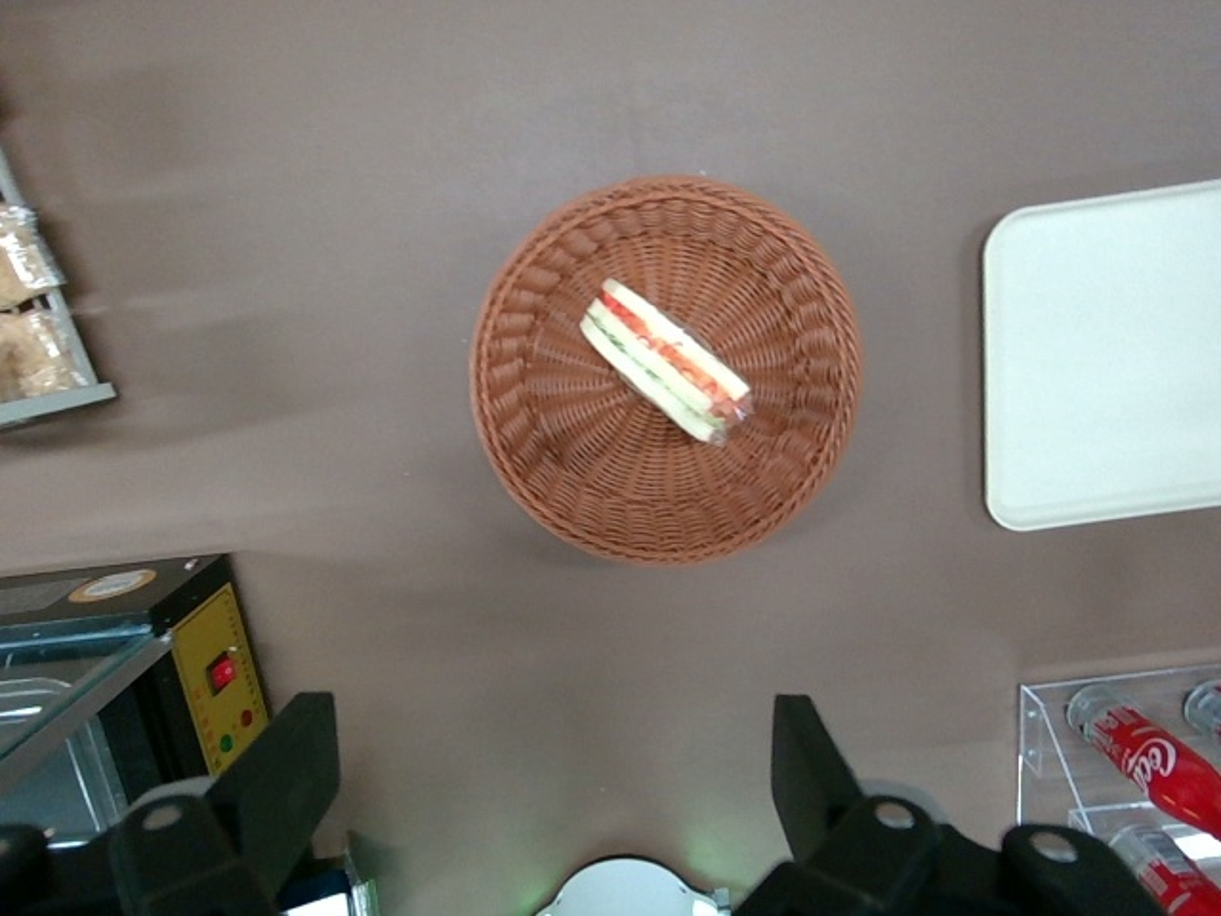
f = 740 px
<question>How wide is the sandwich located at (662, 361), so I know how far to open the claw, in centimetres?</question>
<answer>5.1 cm.</answer>
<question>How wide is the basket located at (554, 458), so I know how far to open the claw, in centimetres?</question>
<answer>29.0 cm.</answer>
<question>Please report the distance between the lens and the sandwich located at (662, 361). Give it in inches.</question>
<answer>20.1 in.</answer>
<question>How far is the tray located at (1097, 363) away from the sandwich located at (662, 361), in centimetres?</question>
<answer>37.5 cm.</answer>
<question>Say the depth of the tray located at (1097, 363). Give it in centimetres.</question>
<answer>60.3 cm.</answer>
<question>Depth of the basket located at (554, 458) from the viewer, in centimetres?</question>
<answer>61.2 cm.</answer>
